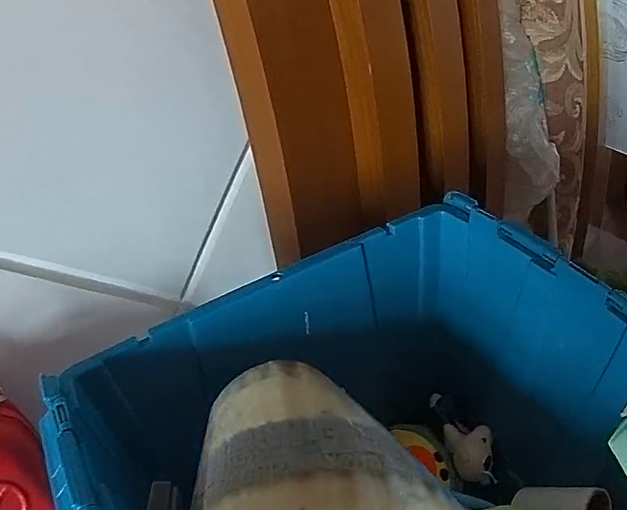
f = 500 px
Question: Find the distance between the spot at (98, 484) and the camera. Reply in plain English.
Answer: The spot at (98, 484) lies at roughly 0.242 m from the camera.

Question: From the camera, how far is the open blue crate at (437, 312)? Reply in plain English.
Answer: The range from the camera to the open blue crate at (437, 312) is 0.503 m.

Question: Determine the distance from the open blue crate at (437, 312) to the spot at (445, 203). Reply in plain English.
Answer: The estimated distance from the spot at (445, 203) to the open blue crate at (437, 312) is 0.111 m.

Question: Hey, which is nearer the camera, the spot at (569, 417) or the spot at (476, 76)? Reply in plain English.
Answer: Between the spot at (569, 417) and the spot at (476, 76), the one that comes first in depth is the spot at (569, 417).

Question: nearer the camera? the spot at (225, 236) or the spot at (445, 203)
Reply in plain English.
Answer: Comparing how far the spot at (225, 236) and the spot at (445, 203) are from the camera, the nearer is the spot at (445, 203).

